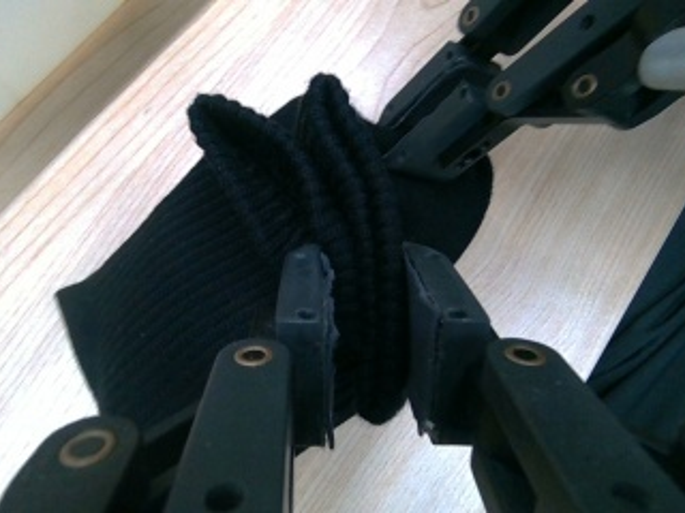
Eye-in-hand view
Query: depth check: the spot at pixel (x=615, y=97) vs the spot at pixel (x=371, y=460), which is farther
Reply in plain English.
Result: The spot at pixel (x=371, y=460) is the farther one.
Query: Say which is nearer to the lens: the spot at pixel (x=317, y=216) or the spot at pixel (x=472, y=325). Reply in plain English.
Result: The spot at pixel (x=472, y=325) is the nearer one.
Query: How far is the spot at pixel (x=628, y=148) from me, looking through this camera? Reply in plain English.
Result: 19.7 centimeters, roughly.
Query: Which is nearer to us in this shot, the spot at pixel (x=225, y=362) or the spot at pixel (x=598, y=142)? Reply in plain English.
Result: The spot at pixel (x=225, y=362) sits closer.
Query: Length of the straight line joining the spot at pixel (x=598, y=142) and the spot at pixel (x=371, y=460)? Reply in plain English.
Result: It's about 15.5 centimeters.
